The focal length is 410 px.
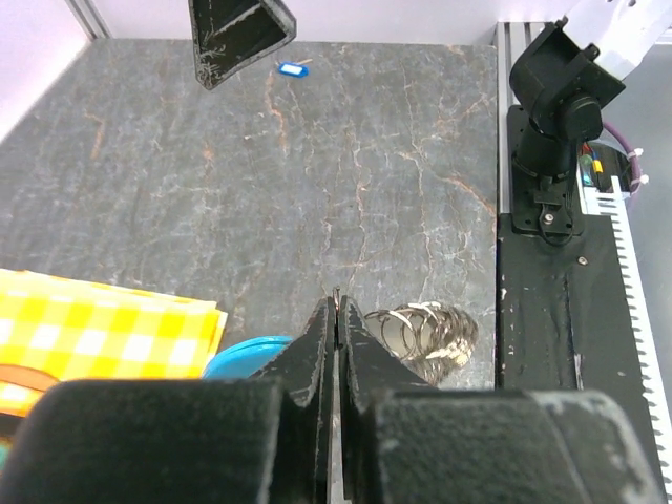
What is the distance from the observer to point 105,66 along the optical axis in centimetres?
68.6

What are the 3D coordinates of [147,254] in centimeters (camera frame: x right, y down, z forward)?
(-22.0, 0.2, 46.3)

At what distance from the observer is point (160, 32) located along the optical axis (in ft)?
2.491

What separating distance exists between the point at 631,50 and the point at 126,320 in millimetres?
516

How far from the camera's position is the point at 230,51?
24.8 cm

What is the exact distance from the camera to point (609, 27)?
327mm

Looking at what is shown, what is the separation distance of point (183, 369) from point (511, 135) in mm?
450

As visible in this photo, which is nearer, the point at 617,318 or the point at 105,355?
the point at 617,318

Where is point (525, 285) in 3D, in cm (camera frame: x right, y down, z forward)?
(17.8, 3.1, 39.9)

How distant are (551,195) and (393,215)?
0.558ft

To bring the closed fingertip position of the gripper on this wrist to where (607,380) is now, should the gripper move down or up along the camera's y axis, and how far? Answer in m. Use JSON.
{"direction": "down", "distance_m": 0.088}

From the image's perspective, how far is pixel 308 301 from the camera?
0.413 meters

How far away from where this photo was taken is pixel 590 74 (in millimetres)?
340

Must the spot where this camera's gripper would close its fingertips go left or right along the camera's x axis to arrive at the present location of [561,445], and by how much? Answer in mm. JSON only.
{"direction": "right", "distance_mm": 18}

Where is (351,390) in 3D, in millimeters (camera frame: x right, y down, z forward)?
(2, 24, 71)

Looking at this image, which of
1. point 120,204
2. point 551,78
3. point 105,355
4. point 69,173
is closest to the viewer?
point 551,78

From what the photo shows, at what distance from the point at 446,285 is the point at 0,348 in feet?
1.487

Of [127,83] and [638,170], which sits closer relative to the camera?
[638,170]

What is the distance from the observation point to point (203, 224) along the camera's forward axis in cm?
48.0

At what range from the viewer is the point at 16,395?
0.384 metres

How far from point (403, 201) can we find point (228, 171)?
22.6 centimetres

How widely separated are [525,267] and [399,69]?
359 millimetres

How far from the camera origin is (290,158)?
525 mm

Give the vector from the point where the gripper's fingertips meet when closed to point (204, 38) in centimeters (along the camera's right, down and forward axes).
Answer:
(-8.0, -14.6, 9.2)

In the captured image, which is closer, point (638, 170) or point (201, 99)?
point (638, 170)

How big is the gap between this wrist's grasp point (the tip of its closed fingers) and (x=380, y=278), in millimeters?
273

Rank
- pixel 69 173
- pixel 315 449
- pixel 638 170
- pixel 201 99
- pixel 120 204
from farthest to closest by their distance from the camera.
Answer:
pixel 201 99
pixel 69 173
pixel 120 204
pixel 638 170
pixel 315 449
